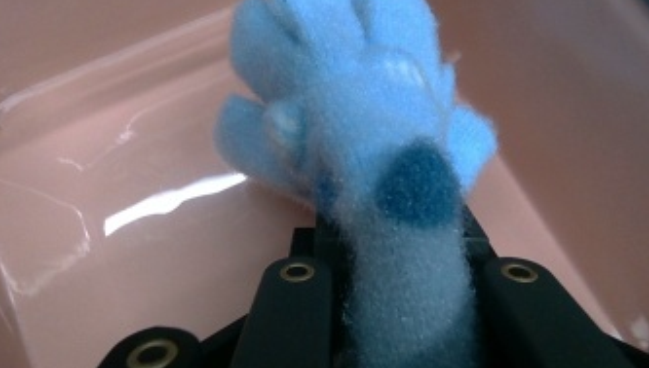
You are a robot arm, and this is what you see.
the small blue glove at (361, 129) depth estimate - 79 mm
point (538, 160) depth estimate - 150 mm
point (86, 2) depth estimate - 143 mm
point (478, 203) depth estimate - 159 mm
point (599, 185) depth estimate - 131 mm
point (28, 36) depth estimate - 142 mm
